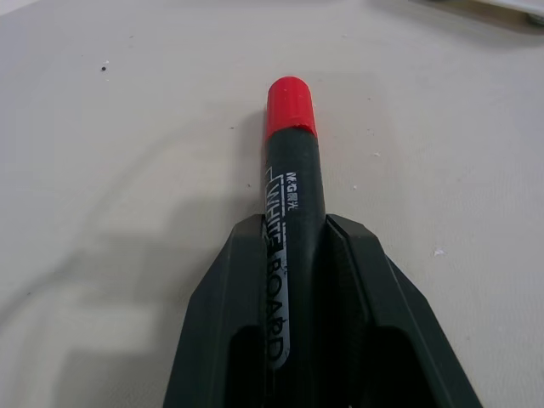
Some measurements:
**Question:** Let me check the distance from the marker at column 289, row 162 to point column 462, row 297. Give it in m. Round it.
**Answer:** Estimated: 0.06 meters.

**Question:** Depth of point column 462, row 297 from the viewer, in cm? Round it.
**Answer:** I'd estimate 9 centimeters.

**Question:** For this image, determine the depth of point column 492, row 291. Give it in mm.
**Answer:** Roughly 91 millimeters from the viewpoint.

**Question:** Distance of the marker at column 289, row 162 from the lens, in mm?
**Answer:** Its depth is about 101 millimeters.

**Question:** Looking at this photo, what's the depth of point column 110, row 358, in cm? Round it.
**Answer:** Maybe 9 centimeters.

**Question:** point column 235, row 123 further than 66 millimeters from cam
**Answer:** Yes.

